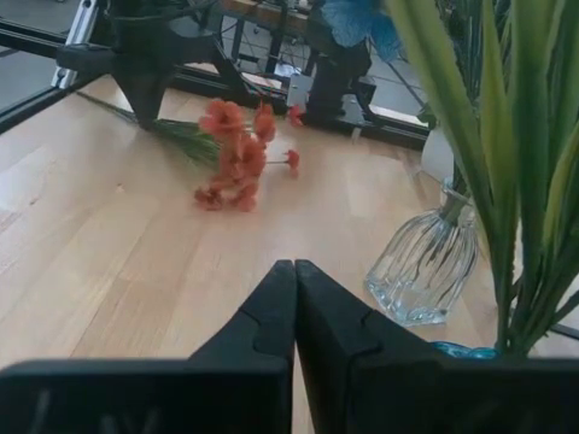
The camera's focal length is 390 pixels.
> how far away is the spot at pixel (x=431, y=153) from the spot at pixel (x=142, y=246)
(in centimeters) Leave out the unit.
41.4
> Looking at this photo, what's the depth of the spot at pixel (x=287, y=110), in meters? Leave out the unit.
0.607
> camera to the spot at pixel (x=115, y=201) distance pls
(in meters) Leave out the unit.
0.334
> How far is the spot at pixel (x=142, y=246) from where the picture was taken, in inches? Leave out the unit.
11.8
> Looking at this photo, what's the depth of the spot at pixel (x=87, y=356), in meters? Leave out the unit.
0.215
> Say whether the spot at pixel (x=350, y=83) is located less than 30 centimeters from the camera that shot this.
no
